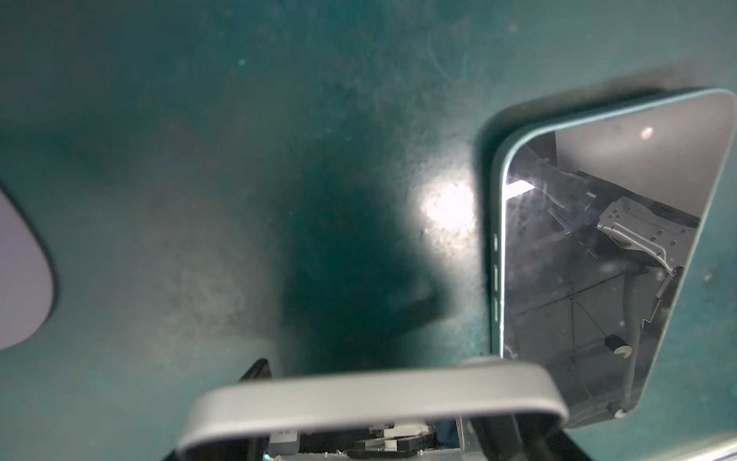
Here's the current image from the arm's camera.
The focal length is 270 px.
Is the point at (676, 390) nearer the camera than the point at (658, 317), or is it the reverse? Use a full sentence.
Depth-wise, of the point at (676, 390) and the point at (658, 317), the nearer is the point at (658, 317).
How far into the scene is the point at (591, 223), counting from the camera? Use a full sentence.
The point at (591, 223) has a depth from the camera of 93 millimetres.
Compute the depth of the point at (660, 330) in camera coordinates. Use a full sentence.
Looking through the camera, the point at (660, 330) is about 119 millimetres away.
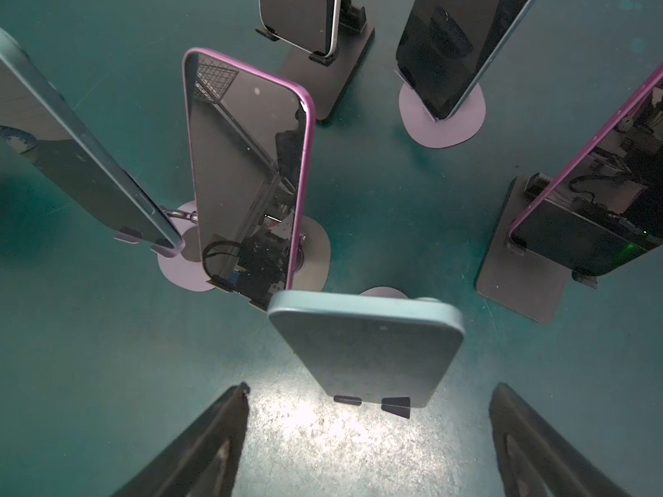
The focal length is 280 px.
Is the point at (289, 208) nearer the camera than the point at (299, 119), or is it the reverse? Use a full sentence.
Depth-wise, of the point at (289, 208) and the point at (299, 119), the nearer is the point at (299, 119).
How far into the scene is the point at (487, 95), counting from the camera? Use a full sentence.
The point at (487, 95) has a depth from the camera of 262 millimetres.
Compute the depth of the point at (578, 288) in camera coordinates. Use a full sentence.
Looking through the camera, the point at (578, 288) is about 227 millimetres away.
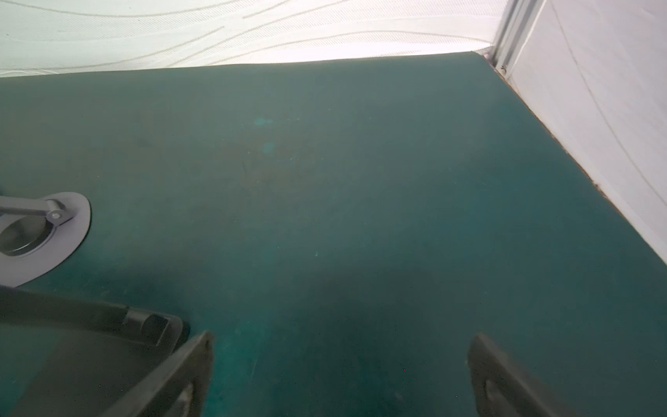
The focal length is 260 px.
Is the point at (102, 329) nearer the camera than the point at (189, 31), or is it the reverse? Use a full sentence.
Depth-wise, of the point at (102, 329) and the point at (189, 31), the nearer is the point at (102, 329).
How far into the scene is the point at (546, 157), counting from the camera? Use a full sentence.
The point at (546, 157) has a depth from the camera of 248 millimetres.
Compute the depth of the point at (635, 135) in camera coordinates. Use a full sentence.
Looking through the camera, the point at (635, 135) is about 243 millimetres away.
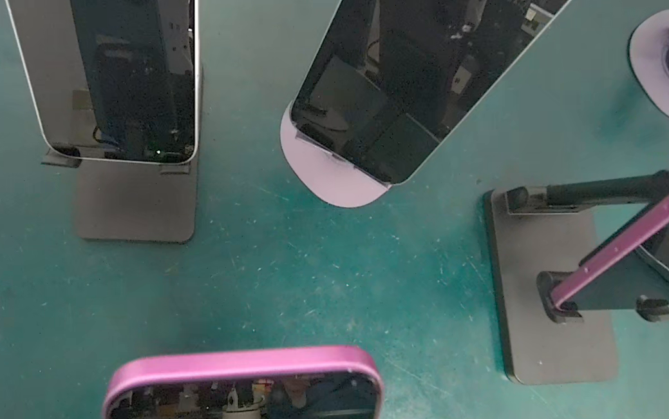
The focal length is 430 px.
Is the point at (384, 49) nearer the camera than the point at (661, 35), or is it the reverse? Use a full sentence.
Depth-wise, of the point at (384, 49) and the point at (661, 35), the nearer is the point at (384, 49).
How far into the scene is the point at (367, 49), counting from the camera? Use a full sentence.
The point at (367, 49) has a depth from the camera of 191 millimetres.
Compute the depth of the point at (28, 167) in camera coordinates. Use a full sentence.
Looking through the camera, the point at (28, 167) is about 235 millimetres away.
